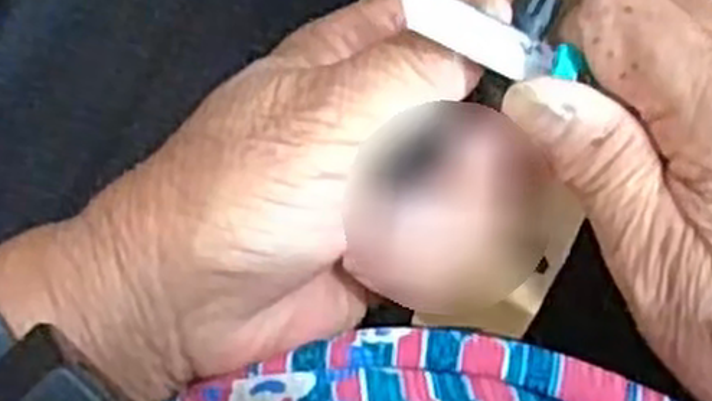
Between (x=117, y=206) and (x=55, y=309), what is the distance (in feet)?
0.090

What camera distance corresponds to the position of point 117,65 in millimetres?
300

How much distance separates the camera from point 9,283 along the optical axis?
256 mm

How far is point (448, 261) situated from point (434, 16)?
66mm

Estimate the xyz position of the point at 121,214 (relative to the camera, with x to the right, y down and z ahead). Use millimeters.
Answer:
(-55, 3, 259)

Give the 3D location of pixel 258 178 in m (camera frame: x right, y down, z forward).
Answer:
(-0.022, -0.005, 0.249)

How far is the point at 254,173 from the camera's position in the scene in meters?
0.249

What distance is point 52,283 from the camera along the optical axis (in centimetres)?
25.4

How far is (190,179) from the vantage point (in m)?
0.254

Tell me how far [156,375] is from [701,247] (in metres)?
0.133

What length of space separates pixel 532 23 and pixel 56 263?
0.416 ft

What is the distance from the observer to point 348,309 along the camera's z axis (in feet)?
0.962

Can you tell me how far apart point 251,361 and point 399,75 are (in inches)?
3.15

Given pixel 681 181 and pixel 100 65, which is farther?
pixel 100 65

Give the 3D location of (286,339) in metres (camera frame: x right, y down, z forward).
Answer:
(-0.018, 0.035, 0.281)

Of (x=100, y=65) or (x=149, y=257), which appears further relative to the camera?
(x=100, y=65)

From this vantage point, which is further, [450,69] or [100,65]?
[100,65]

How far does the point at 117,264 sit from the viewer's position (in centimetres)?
25.5

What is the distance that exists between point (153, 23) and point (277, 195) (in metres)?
0.084

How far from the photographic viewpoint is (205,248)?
25.1 centimetres

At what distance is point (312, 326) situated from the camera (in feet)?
0.935
